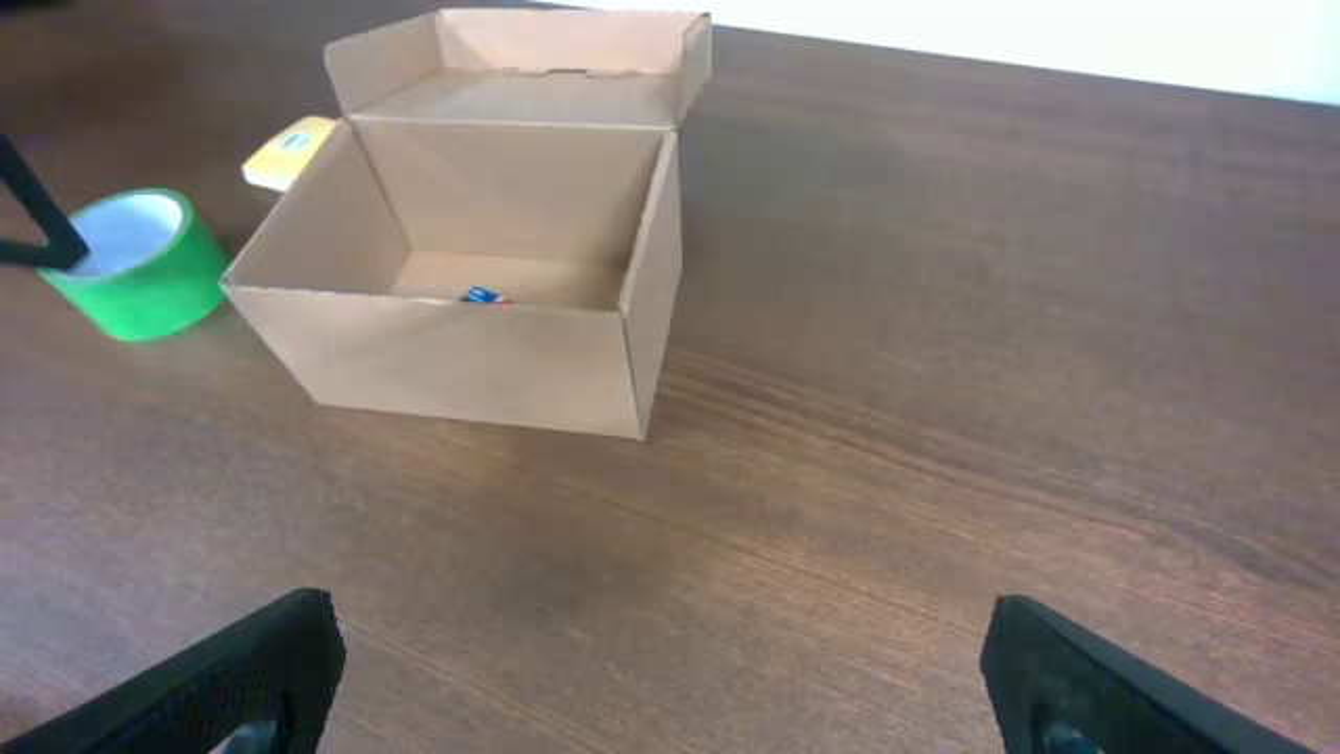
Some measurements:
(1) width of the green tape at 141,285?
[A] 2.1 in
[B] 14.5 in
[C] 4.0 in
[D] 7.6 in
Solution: [C]
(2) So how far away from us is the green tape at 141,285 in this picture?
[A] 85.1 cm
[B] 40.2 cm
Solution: [B]
